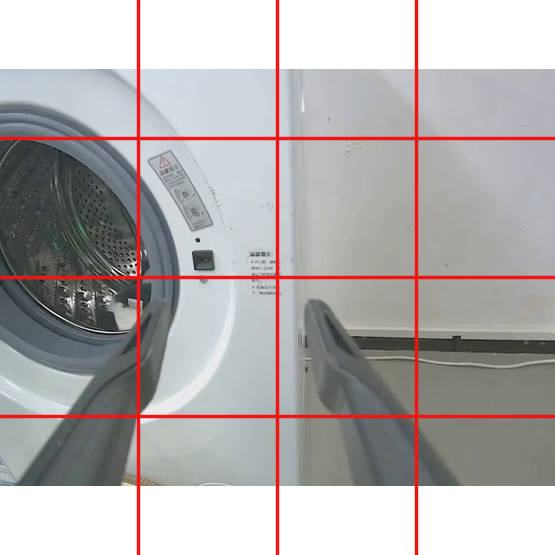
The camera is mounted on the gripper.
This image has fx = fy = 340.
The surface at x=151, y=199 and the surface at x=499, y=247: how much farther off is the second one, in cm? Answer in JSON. {"result_cm": 48.1}
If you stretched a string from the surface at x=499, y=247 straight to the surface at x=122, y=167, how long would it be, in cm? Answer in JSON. {"result_cm": 82.1}
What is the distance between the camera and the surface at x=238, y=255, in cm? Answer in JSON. {"result_cm": 34.2}
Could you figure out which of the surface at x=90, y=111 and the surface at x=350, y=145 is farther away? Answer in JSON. {"result": "surface at x=350, y=145"}
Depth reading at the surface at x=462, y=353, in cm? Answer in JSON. {"result_cm": 91.0}
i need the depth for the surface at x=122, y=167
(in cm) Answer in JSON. {"result_cm": 34.4}
